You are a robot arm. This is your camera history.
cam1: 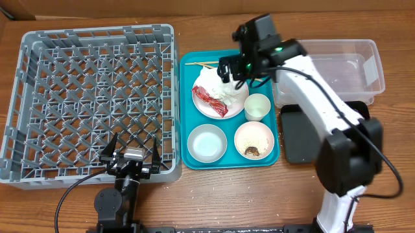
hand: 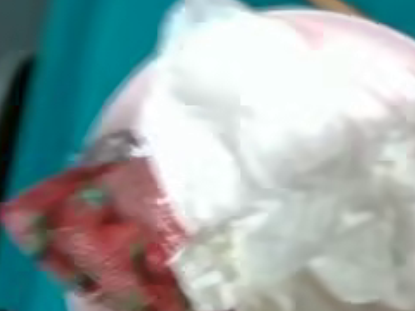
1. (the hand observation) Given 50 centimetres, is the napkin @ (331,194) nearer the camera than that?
Yes
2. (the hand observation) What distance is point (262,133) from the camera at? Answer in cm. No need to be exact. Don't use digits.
Twenty-two centimetres
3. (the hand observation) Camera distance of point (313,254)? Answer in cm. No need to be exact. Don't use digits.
Nineteen centimetres
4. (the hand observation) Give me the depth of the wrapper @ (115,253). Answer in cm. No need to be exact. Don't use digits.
Twenty-two centimetres
